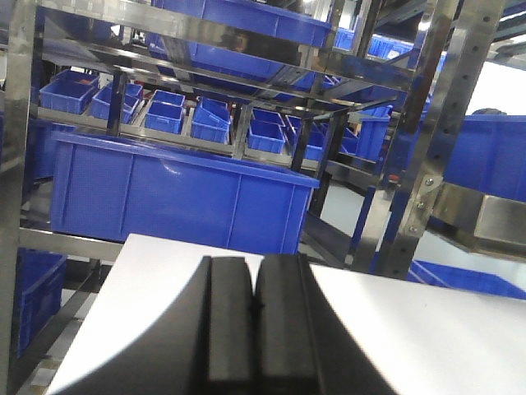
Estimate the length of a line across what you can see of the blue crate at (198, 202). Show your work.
Actual size ≈ 43.7 cm
Edges: (55, 179), (302, 219)
Size in the image = √((302 - 55)² + (219 - 179)²) = 250 px
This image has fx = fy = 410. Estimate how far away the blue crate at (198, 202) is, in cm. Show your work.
Depth = focal length · actual size / size in the image = 410 · 43.7 / 250 = 71.7 cm
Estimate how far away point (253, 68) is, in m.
1.071
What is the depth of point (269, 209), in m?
0.740
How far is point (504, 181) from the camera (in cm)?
73.3
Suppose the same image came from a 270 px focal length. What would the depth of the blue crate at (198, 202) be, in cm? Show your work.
Depth = focal length · actual size / size in the image = 270 · 43.7 / 250 = 47.2 cm
